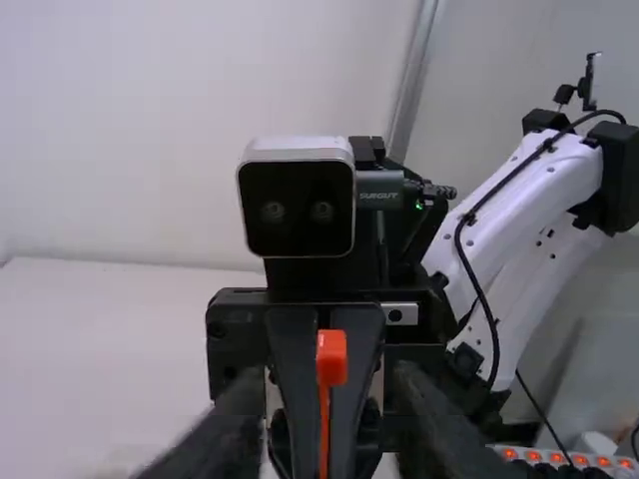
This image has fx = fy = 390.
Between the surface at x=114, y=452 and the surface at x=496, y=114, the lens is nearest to the surface at x=114, y=452.
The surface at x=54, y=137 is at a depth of 74.6 cm.
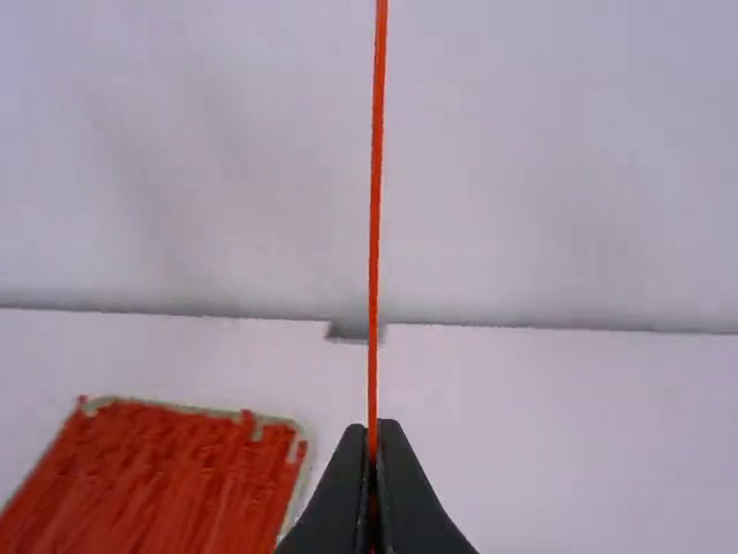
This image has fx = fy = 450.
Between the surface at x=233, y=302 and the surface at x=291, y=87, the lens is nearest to the surface at x=291, y=87.
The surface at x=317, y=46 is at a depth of 34.3 cm.
